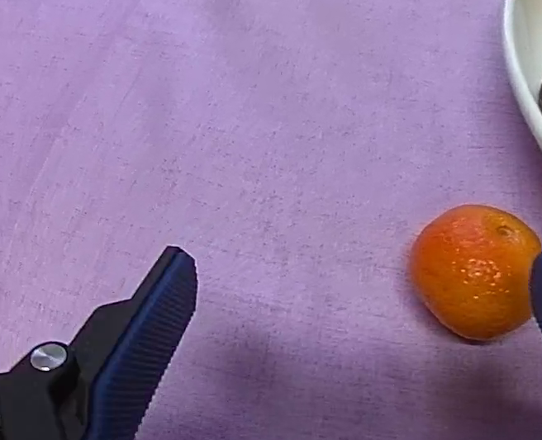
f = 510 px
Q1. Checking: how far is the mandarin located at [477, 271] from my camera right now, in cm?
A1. 13.2

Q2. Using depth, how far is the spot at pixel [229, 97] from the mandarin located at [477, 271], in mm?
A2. 125

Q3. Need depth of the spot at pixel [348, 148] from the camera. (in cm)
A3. 19.1

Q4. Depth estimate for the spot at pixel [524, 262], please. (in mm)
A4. 134

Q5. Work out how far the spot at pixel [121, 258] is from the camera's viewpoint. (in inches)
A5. 7.0

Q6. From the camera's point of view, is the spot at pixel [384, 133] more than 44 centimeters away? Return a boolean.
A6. false

